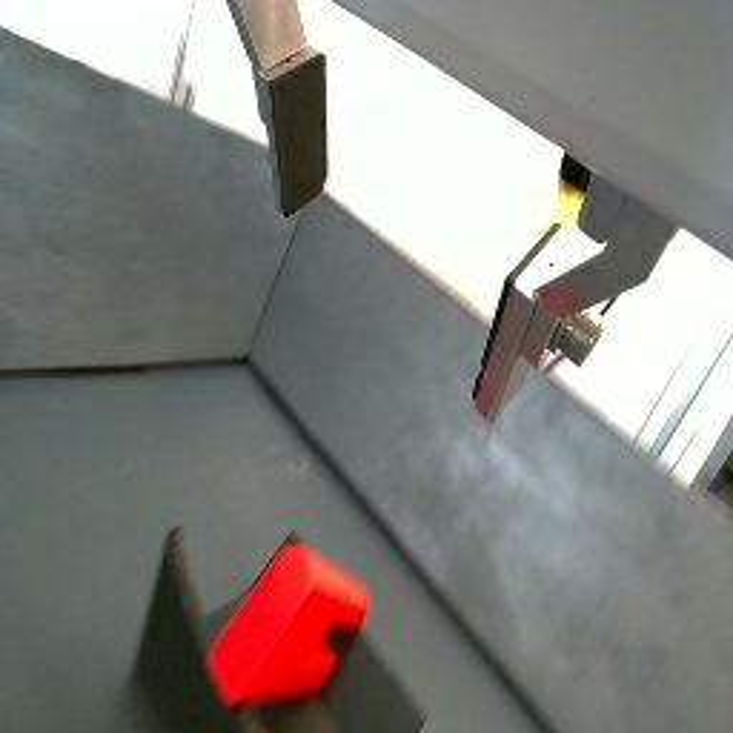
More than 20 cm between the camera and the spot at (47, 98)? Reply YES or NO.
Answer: YES
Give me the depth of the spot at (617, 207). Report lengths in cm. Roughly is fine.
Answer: 8 cm
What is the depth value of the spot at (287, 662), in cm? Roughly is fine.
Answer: 20 cm
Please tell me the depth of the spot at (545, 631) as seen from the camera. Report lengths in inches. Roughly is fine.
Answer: 14 in
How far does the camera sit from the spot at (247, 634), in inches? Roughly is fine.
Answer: 7 in
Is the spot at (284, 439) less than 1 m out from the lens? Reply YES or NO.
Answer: YES
